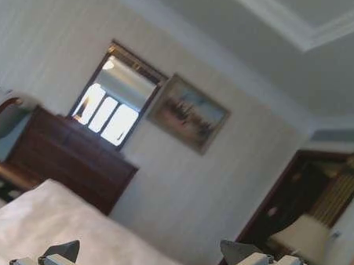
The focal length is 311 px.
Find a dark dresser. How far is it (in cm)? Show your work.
Location: (71, 164)
Endpoints: (22, 132), (122, 192)
Size in the image = √((122 - 22)² + (192 - 132)²) = 117 px
Physical size ≈ 113.8 cm
Distance from the camera = focal length × physical size / size in the image = 311 × 113.8 / 117 = 302.5 cm
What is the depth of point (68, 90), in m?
3.409
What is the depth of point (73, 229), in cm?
117.0
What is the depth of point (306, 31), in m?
2.538
